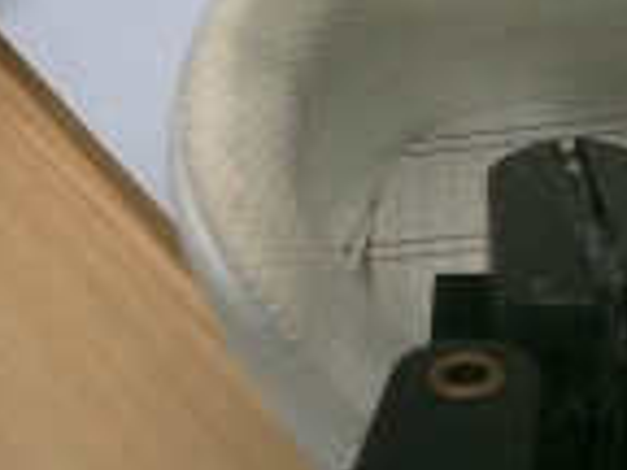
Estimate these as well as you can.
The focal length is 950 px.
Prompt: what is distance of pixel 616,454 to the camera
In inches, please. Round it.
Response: 3 inches.

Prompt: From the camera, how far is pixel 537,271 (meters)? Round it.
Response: 0.08 meters.

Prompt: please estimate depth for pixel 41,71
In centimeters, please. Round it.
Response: 24 centimeters.

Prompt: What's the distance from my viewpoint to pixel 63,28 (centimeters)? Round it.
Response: 24 centimeters.

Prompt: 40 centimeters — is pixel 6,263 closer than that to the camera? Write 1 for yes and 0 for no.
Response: 1

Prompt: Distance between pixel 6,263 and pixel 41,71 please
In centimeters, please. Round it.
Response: 5 centimeters.

